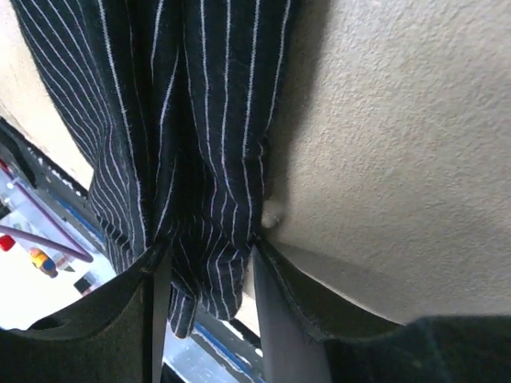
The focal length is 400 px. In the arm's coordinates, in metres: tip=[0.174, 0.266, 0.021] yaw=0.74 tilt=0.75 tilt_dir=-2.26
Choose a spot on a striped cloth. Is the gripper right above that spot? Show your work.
Striped cloth: at (160, 49)
Where the gripper would land: (213, 246)
Gap right in the picture ≈ -0.017 m
Gap up in the picture ≈ 0.076 m
Picture right, in the arm's axes = (cos(yaw), sin(yaw)) = (cos(0.74), sin(0.74)) = (0.738, 0.674)
Picture up, in the arm's axes = (-sin(yaw), cos(yaw)) = (-0.674, 0.738)
Move = gap right · picture right + gap up · picture up = -0.017 · (0.738, 0.674) + 0.076 · (-0.674, 0.738) = (-0.064, 0.045) m
Target = tip + move = (0.174, 0.266) + (-0.064, 0.045) = (0.110, 0.311) m
Length of the move = √((-0.064)² + 0.045²) = 0.078 m
Lined up (within 0.02 m)? 0.078 ≥ 0.02, so no
